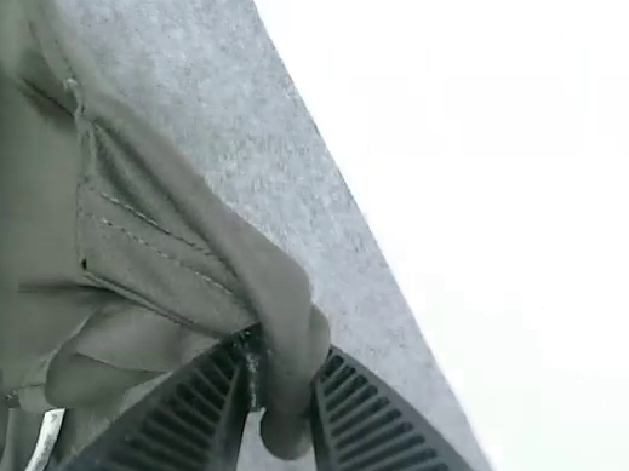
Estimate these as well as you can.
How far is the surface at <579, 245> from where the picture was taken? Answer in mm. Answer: 372
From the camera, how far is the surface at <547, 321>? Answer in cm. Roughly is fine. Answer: 41
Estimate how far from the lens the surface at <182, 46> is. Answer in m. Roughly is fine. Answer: 0.42
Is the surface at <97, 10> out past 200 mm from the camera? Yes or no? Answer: Yes.
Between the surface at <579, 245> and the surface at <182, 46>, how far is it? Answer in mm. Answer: 320
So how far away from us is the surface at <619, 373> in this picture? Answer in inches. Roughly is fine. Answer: 15
